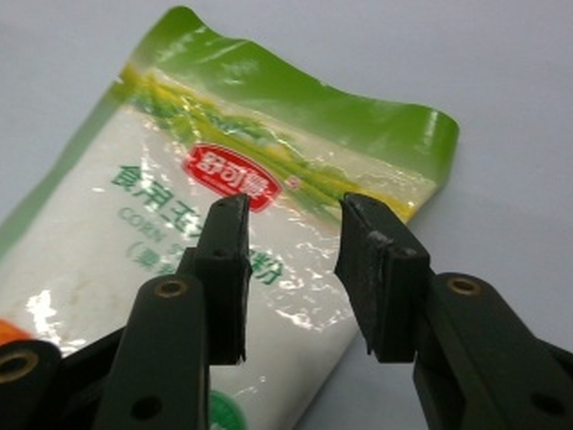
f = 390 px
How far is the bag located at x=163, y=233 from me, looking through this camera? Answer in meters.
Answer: Close to 0.148 m.
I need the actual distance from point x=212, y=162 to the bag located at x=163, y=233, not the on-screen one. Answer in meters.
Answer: It's about 0.036 m.
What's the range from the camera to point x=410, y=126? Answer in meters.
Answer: Looks like 0.162 m.
